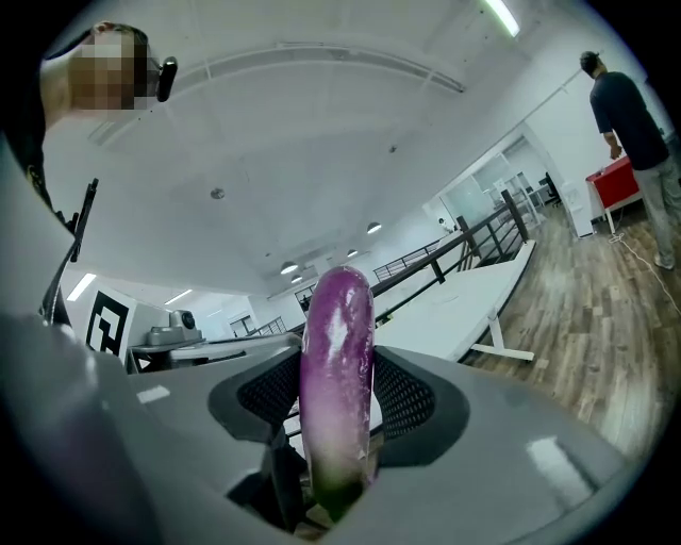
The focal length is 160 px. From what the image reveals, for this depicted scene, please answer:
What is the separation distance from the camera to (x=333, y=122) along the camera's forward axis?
83.54 inches

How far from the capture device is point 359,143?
271.8 cm

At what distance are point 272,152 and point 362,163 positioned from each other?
202.5 cm

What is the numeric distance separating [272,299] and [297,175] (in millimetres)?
6830

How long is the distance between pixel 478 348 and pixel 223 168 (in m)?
3.954

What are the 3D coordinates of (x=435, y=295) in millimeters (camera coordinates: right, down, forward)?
(690, 180, 1072)

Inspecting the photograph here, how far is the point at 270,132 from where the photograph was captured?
1.845 metres

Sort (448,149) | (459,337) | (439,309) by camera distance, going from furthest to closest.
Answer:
(448,149), (439,309), (459,337)

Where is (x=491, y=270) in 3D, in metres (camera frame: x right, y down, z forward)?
(1.029, 0.001, 0.870)

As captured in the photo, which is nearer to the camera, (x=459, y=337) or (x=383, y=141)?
(x=459, y=337)

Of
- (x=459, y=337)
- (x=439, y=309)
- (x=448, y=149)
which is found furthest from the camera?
(x=448, y=149)

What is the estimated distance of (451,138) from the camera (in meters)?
2.614

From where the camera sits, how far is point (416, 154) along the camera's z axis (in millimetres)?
3592

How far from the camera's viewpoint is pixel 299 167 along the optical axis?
107.12 inches

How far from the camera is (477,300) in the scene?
2.182 feet

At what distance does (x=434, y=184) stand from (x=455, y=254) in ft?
6.597

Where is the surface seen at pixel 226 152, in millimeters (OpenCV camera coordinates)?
(-1694, -1738, 1745)

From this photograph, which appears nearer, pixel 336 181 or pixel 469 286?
pixel 469 286

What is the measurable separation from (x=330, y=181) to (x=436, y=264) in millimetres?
3066

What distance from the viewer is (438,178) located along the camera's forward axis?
3.524m

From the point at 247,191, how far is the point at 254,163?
1.949ft

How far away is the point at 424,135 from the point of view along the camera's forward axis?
3.109 m
